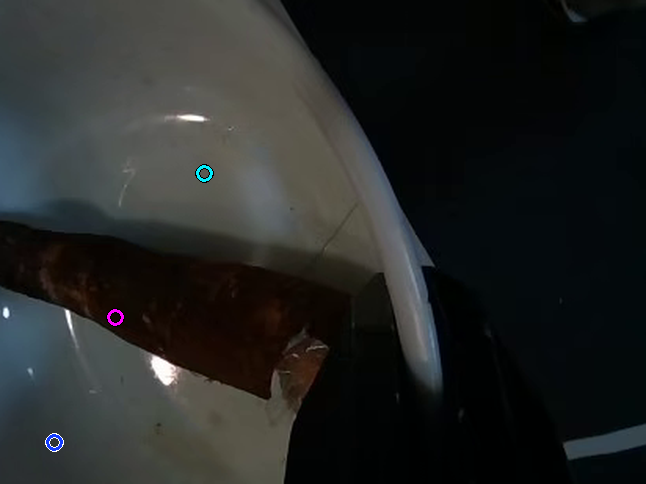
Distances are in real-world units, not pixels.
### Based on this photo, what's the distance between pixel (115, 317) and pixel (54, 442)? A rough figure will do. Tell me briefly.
distance from pixel (115, 317) to pixel (54, 442) is roughly 47 mm

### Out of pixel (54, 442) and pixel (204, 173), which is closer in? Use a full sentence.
Of pixel (54, 442) and pixel (204, 173), the lower depth value goes to pixel (204, 173).

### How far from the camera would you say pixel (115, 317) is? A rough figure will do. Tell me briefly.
The range from the camera to pixel (115, 317) is 152 mm.

